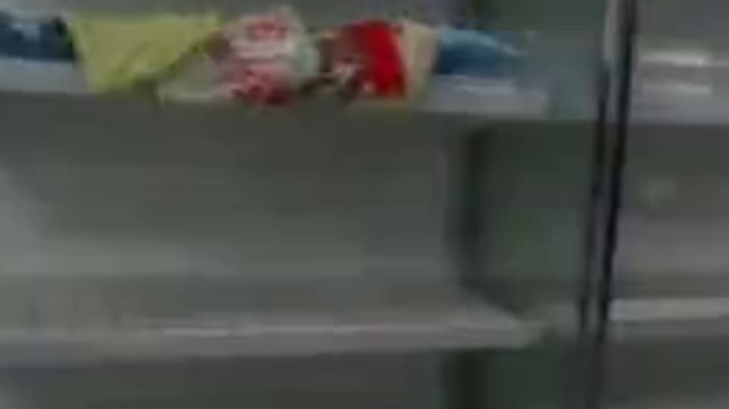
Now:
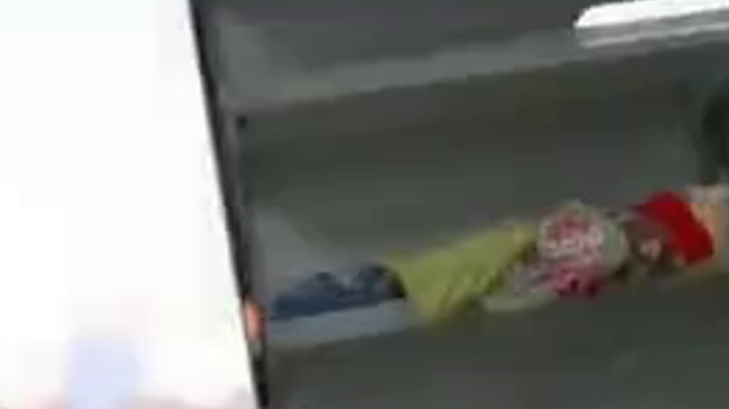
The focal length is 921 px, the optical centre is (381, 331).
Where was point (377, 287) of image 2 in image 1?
[54, 43]
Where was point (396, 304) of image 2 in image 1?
[67, 66]
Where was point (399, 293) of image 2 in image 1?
[71, 55]
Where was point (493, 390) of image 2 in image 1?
[190, 181]
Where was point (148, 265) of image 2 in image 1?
out of view
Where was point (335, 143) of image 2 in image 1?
out of view
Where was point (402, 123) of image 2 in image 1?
out of view
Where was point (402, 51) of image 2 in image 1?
out of view
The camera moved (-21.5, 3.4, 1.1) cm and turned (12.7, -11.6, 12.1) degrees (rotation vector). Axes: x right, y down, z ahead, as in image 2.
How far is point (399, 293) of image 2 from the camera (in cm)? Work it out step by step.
Same point in image 1: (71, 55)
Lens distortion: small
Without the rotation = (71, 55) rotated by (-12.7, 11.6, -12.1) degrees = (248, 320)
Shift in x = 248 − 399 = -151 px
Pixels from centre = 248 − 381 = -133 px
Depth = (focal length × move right − pixels from centre × move ahead) ÷ shift = (921 × (-21.5) − (-133) × 1.1) ÷ (-151) = (-19801.5 − (-146.3)) ÷ (-151) = -19655.2 ÷ (-151) = 130.2 cm
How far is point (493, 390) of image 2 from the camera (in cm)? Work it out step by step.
Same point in image 1: (190, 181)
Lens distortion: small
Without the rotation = (190, 181) rotated by (-12.7, 11.6, -12.1) degrees = (374, 409)
Shift in x = 374 − 493 = -119 px
Pixels from centre = 374 − 381 = -7 px
Depth = (focal length × move right − pixels from centre × move ahead) ÷ shift = (921 × (-21.5) − (-7) × 1.1) ÷ (-119) = (-19801.5 − (-7.7)) ÷ (-119) = -19793.8 ÷ (-119) = 166.3 cm
